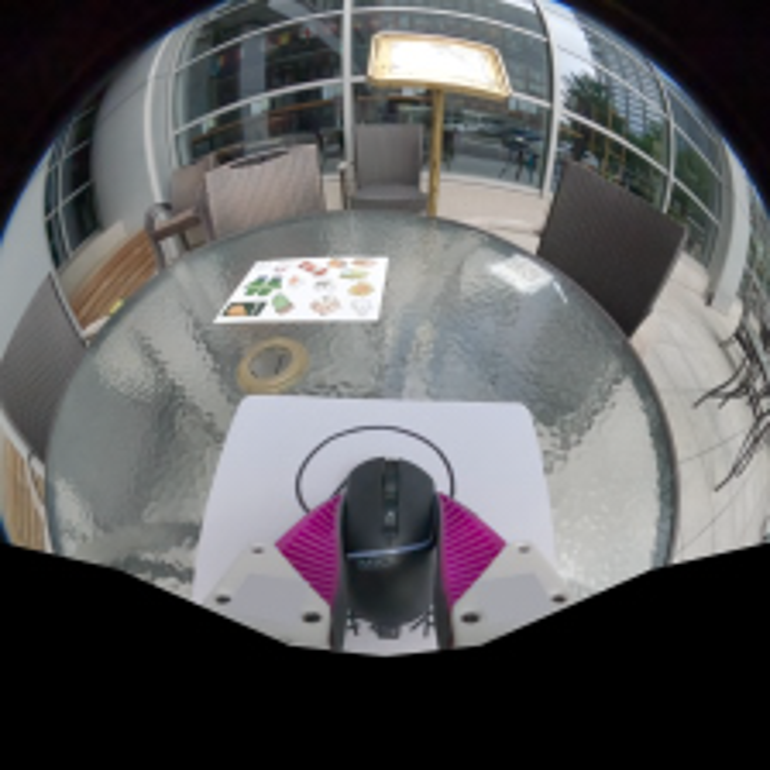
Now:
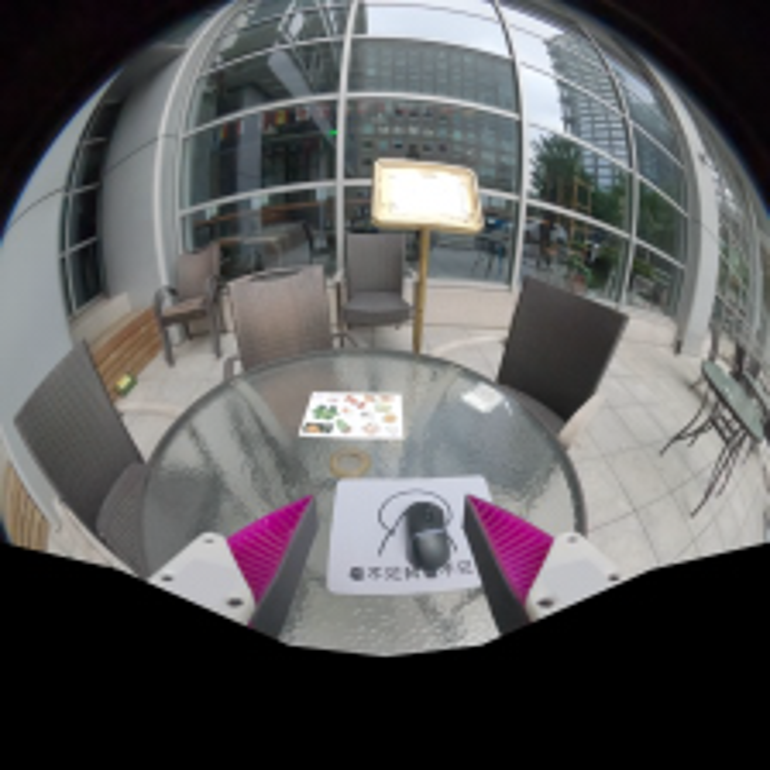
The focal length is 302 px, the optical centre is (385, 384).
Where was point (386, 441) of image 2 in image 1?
[348, 325]
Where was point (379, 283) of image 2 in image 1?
[394, 175]
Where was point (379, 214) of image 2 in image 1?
[378, 74]
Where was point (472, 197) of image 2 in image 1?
[496, 68]
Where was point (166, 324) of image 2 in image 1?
[159, 239]
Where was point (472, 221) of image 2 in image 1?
[497, 88]
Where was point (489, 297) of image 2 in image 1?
[519, 199]
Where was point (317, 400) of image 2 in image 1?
[259, 271]
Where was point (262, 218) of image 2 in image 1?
[263, 122]
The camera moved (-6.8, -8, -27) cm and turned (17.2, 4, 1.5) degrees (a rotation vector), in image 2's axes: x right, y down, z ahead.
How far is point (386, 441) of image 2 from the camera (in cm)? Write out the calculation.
Match in image 1: (348, 325)
Lens distortion: small
Without the rotation = (348, 325) rotated by (-17.2, -4, -1.5) degrees = (326, 418)
Parallax in x = 326 - 386 = -60 px
Pixels from centre = 326 - 385 = -59 px
Depth = (focal length * move right - pixels from centre * move ahead) / parallax = (302 * (-6.8) - (-59) * (-27)) / (-60) = (-2053.6 - 1593) / (-60) = -3646.6 / (-60) = 60.8 cm
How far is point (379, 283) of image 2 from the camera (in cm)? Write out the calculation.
Match in image 1: (394, 175)
Lens distortion: too large to triangulate
Estimated depth ~ 252.5 cm
